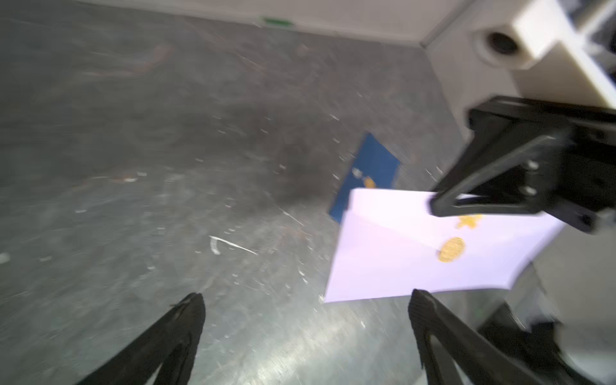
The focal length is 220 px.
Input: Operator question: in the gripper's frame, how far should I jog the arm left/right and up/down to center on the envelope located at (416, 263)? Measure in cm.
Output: right 9.7 centimeters; down 5.8 centimeters
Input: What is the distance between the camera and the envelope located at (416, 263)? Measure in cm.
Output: around 19.2 centimeters
